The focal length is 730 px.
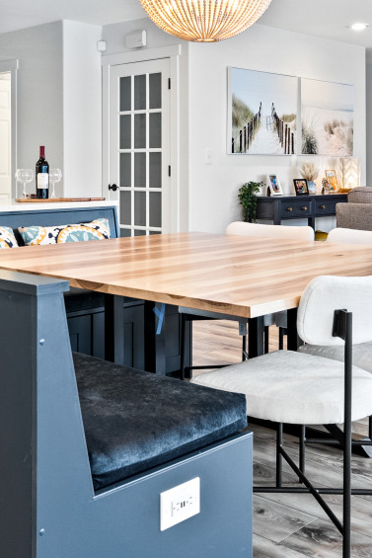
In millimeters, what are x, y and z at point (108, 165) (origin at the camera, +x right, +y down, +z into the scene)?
(-707, -1032, 6618)

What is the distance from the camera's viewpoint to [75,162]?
6.40m

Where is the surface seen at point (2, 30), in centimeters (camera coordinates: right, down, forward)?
(-166, -224, 651)

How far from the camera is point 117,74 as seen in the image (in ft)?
21.0

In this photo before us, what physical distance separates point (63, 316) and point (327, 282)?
713 millimetres

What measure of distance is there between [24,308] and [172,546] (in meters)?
0.58

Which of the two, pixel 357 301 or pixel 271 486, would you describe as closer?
pixel 357 301

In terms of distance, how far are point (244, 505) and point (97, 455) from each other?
426mm

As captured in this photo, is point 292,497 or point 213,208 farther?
point 213,208

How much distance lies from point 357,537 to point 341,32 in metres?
5.56

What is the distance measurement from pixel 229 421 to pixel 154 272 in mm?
636

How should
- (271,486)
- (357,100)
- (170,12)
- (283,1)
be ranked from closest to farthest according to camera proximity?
(271,486)
(170,12)
(283,1)
(357,100)

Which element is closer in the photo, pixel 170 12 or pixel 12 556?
pixel 12 556

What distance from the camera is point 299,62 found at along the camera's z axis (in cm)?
679

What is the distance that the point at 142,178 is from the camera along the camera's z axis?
6408 mm

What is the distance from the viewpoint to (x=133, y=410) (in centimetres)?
156

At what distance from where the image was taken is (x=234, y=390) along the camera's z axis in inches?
75.1

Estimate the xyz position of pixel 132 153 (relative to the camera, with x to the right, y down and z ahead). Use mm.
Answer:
(-471, -1110, 6437)

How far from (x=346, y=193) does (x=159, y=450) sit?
602 centimetres

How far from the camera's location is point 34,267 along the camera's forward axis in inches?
86.7

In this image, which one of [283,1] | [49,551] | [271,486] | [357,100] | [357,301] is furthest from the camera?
[357,100]

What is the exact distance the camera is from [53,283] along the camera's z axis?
119 cm

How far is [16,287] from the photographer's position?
3.89 feet
